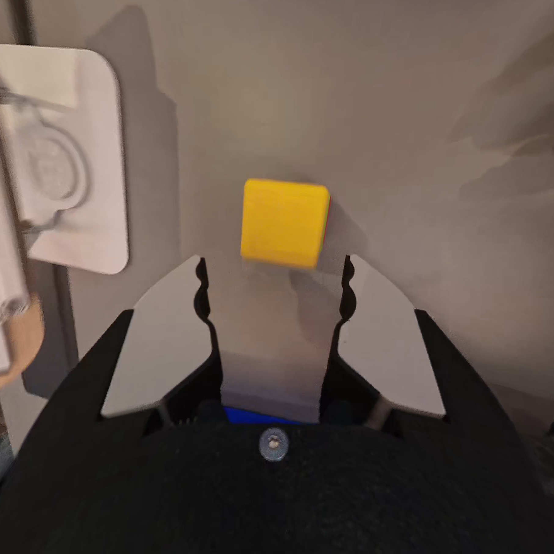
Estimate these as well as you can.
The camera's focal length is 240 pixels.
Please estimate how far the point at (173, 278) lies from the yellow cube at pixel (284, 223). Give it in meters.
0.058 meters.
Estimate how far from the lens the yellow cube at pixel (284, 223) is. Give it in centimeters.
12.1 centimeters.
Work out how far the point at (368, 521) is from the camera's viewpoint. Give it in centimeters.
4.0 centimeters.
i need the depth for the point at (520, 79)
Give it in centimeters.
17.9 centimeters.
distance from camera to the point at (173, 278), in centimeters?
10.5 centimeters.
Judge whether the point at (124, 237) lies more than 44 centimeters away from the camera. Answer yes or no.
No.
